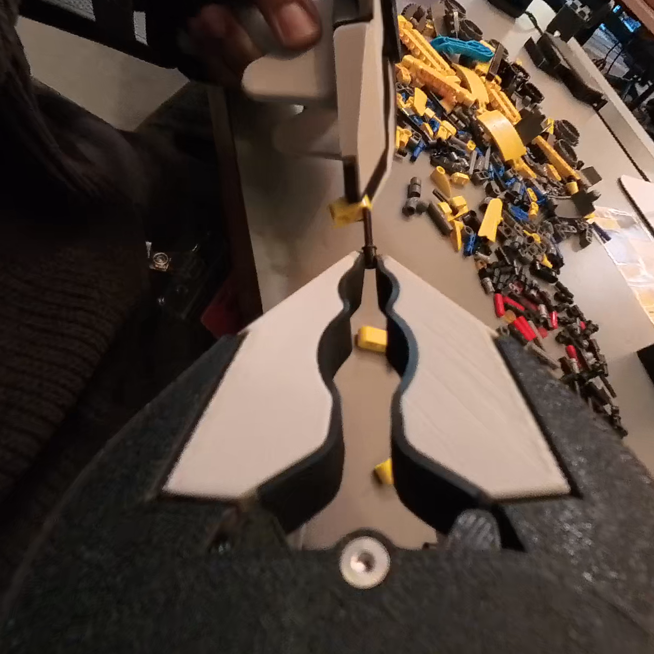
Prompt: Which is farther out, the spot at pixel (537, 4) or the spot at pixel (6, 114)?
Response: The spot at pixel (537, 4).

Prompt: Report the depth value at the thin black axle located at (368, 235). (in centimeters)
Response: About 15.5cm.

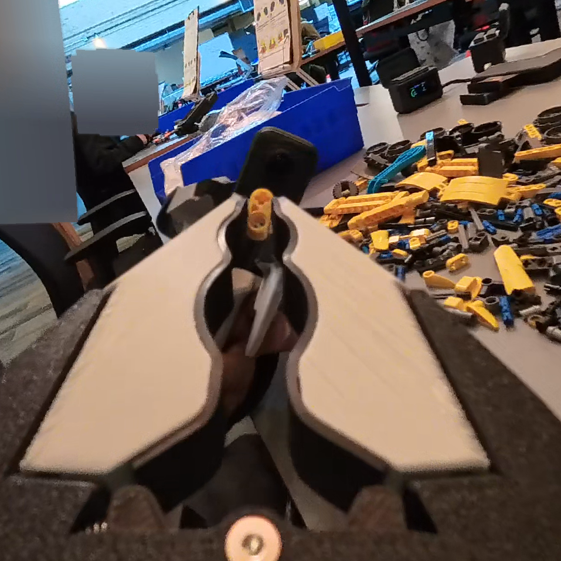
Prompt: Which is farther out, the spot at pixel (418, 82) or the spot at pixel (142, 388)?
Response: The spot at pixel (418, 82).

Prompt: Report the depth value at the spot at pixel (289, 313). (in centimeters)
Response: About 11.5cm.

